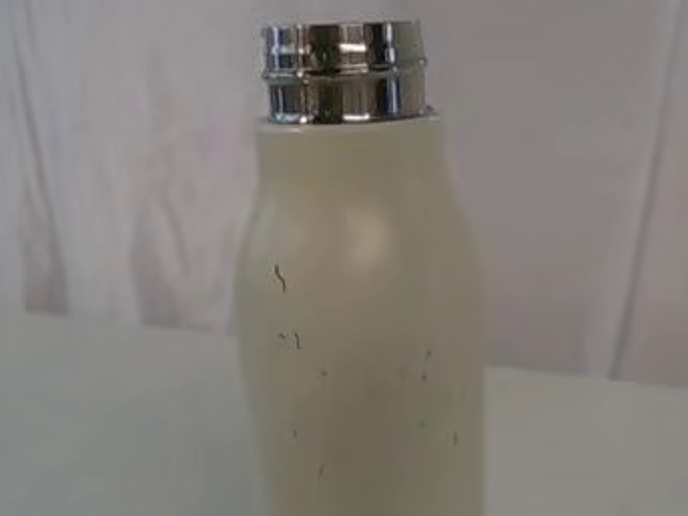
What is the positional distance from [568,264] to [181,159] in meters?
0.333

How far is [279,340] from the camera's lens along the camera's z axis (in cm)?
19.5

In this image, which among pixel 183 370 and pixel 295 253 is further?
pixel 183 370

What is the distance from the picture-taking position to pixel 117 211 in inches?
28.70

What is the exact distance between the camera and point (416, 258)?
19.2 centimetres

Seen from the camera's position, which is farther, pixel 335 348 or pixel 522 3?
pixel 522 3

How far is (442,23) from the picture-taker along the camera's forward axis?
0.551 metres

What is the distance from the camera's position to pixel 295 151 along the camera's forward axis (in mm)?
190

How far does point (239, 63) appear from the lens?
63.4cm

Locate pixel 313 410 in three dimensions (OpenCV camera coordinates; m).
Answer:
(-0.007, 0.038, 0.195)

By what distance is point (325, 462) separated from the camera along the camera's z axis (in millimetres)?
198

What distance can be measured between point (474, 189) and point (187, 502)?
0.975 feet

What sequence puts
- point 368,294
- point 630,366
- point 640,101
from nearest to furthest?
point 368,294 < point 640,101 < point 630,366

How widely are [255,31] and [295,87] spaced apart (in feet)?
1.485

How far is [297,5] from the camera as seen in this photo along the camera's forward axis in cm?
59.9

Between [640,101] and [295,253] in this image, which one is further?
[640,101]

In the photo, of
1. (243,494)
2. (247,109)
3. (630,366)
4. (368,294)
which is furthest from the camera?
(247,109)

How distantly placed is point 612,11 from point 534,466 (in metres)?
0.290

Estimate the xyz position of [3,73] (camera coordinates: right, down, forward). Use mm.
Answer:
(-299, -161, 743)

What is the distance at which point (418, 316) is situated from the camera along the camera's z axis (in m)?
0.192

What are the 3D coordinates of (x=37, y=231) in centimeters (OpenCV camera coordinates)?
(-28.7, -2.3, 77.8)

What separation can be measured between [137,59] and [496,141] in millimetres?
309

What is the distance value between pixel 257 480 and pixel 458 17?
332 mm
